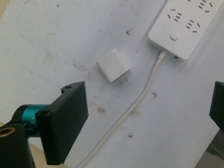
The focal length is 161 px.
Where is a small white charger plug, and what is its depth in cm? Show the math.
Position in the image: (114, 67)
Endpoints: (105, 54), (124, 82)
Span in the image = √((124 − 105)² + (82 − 54)²) = 34 px
Physical span ≈ 6.7 cm
Depth = focal length × physical span / span in the image = 161 × 6.7 / 34 = 31.7 cm
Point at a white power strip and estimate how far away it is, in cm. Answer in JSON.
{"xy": [185, 25], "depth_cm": 29.0}
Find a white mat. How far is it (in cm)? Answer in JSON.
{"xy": [51, 36], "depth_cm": 33.2}
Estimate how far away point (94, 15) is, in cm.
32.7
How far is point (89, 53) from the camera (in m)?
0.329
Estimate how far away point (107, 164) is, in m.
0.333
